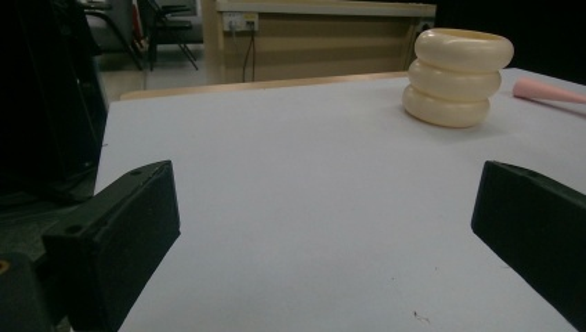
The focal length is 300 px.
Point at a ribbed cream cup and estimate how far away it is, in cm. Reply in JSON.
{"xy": [458, 76], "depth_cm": 32.9}
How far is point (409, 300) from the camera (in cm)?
15.9
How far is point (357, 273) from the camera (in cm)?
17.3
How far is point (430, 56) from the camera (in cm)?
33.7
